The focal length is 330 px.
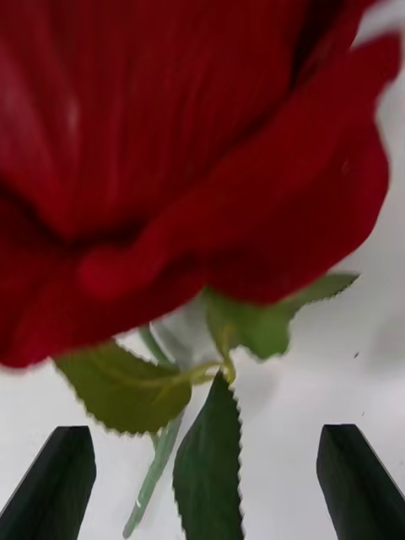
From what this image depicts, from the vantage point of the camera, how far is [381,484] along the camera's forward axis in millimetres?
77

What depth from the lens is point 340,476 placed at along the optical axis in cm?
8.7

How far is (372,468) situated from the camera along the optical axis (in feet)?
0.27

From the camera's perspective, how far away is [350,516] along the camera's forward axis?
8.1 centimetres

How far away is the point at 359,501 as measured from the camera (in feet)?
0.26
